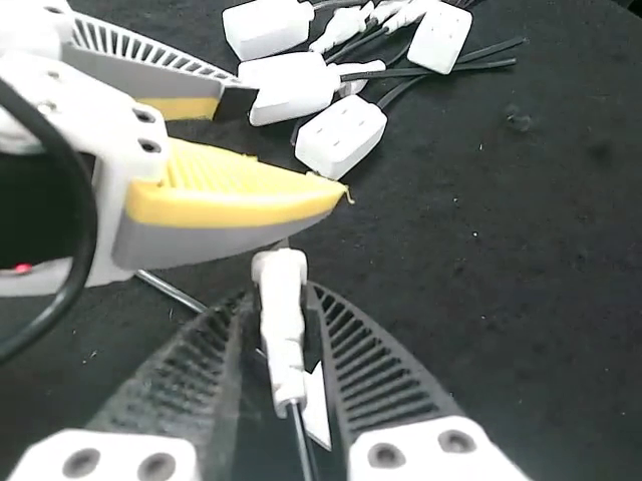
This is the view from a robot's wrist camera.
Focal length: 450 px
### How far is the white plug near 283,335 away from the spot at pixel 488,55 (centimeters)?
Around 27.6 centimeters, point to point.

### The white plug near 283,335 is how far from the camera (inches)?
That's 4.5 inches.

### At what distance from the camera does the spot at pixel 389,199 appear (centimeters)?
About 24.6 centimeters from the camera.

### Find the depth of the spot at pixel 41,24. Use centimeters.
Its depth is about 10.4 centimeters.

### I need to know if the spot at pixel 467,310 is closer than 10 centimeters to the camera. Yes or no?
No.

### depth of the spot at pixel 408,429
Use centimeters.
Its depth is about 7.8 centimeters.

